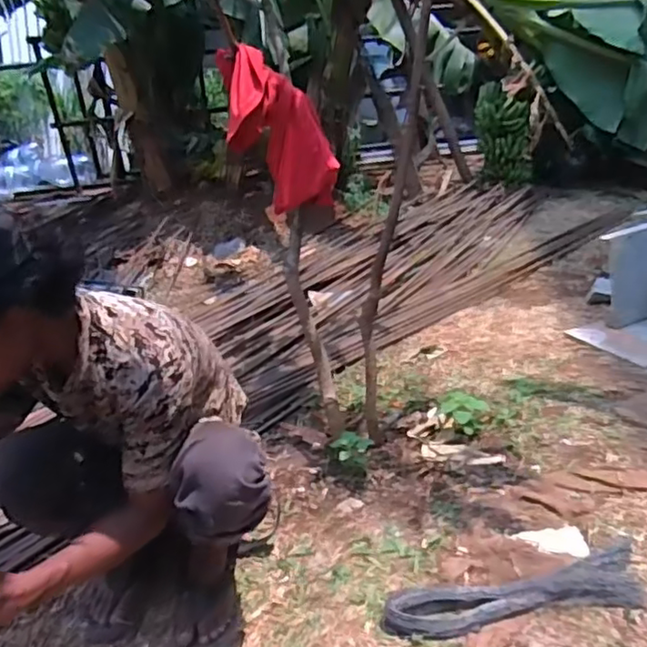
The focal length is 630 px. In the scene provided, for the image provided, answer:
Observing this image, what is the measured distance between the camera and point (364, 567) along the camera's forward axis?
45.15 inches

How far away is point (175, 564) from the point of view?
1089mm

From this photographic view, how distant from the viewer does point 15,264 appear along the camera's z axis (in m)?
0.74

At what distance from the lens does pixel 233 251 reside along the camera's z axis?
9.422 feet

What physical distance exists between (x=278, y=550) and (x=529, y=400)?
2.503ft

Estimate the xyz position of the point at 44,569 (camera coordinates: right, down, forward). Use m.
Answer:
(-0.356, 0.313, 0.802)

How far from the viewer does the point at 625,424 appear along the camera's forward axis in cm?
146.4

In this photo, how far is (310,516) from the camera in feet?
4.28

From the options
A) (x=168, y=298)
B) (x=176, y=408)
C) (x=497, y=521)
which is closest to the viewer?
(x=176, y=408)

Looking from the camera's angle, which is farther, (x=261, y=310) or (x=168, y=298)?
(x=168, y=298)

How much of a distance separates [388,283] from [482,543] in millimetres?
1528

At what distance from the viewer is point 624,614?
3.328ft

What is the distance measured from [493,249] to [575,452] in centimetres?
152.7

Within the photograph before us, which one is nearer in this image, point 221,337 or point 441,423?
point 441,423

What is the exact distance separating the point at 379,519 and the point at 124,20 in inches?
86.15

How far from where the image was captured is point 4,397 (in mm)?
1020

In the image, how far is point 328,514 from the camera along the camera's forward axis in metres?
1.30

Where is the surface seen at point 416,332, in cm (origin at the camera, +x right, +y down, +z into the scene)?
(30.6, 3.0, 208.3)

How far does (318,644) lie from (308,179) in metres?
0.86

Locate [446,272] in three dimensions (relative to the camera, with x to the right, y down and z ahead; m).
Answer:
(0.496, -0.206, 2.550)

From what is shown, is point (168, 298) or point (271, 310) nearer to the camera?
point (271, 310)

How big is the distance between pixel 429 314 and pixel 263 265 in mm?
831

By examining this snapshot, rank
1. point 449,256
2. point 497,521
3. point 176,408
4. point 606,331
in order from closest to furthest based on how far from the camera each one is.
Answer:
1. point 176,408
2. point 497,521
3. point 606,331
4. point 449,256
